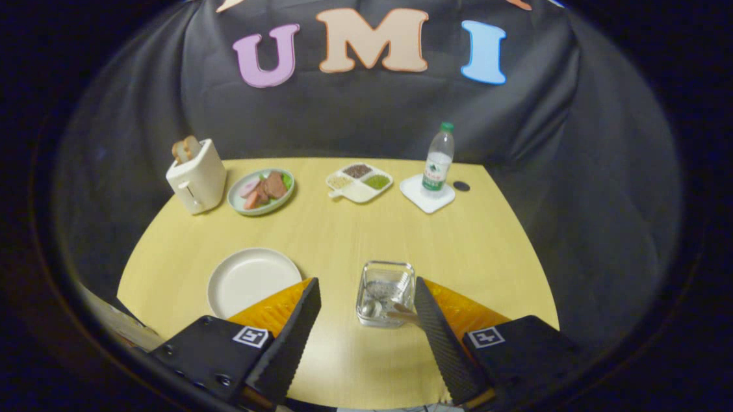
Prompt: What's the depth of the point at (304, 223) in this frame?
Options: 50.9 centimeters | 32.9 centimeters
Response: 50.9 centimeters

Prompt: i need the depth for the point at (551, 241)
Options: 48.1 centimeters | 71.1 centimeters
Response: 71.1 centimeters

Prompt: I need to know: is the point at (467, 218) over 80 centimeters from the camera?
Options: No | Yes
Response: No

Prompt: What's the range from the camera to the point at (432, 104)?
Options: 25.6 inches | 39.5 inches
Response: 25.6 inches

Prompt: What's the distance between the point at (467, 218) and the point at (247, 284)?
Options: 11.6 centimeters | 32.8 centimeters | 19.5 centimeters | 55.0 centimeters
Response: 55.0 centimeters

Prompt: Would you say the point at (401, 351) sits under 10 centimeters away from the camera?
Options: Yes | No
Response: No

